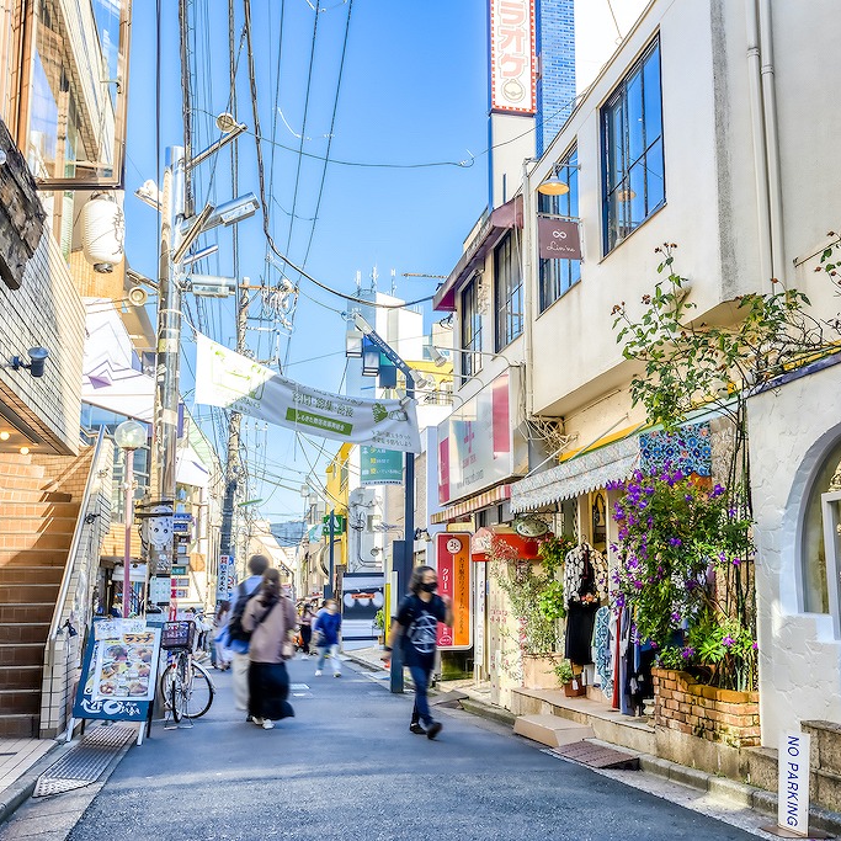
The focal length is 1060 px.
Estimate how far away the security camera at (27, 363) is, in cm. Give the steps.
Edge pixels: (10, 359), (47, 359)
True size ~ 36.9 cm
Apparent size = 47 - 10 = 37 px
Depth = focal length * true size / apparent size = 1060 * 36.9 / 37 = 1057.1 cm
